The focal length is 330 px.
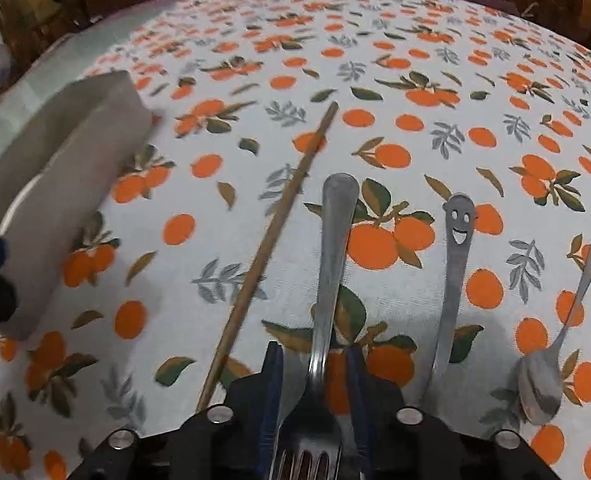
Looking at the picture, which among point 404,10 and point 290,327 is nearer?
point 290,327

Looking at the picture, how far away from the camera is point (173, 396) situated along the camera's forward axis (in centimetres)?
12.7

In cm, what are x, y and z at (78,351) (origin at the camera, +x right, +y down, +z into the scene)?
(-12.2, 5.8, 14.4)

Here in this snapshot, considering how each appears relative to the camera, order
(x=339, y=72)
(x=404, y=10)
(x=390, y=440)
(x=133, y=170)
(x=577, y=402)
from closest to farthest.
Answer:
1. (x=390, y=440)
2. (x=577, y=402)
3. (x=133, y=170)
4. (x=339, y=72)
5. (x=404, y=10)

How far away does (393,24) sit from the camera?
1.008 feet

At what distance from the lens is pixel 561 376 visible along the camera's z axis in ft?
0.341

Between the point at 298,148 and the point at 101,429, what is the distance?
0.194m

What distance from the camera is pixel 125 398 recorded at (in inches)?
5.04

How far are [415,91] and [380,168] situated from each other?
9.5cm

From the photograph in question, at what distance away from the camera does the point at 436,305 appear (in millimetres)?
134

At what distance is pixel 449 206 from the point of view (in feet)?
0.528

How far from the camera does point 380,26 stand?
303mm

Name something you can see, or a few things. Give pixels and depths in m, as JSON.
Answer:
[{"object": "smiley-handled utensil", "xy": [453, 276], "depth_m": 0.140}, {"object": "metal fork", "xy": [324, 340], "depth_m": 0.128}, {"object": "small metal spoon", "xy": [554, 356], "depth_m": 0.110}, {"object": "brown chopstick", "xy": [252, 272], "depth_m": 0.155}]

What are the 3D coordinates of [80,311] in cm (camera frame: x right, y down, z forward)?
(-12.7, 3.8, 15.7)

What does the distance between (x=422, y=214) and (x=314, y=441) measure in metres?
0.121

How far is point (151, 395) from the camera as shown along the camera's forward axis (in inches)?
5.03

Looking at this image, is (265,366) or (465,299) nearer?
(265,366)

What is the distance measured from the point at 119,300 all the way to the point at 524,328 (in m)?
0.208
